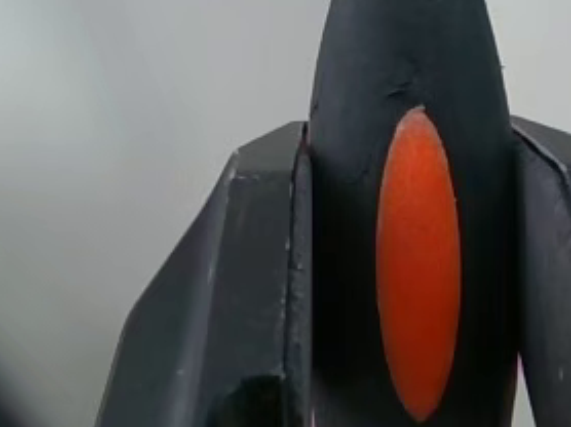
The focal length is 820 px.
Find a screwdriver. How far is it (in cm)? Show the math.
Pixel: (409, 146)
Opposite edges: (317, 74), (500, 71)
Span in the image = sqrt((500 - 317)**2 + (74 - 71)**2) = 183 px
Real span ~ 1.8 cm
Depth = focal length * real span / span in the image = 820 * 1.8 / 183 = 8.1 cm
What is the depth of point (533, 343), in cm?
7.8
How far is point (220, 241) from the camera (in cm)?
6.7
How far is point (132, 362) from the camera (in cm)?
6.1
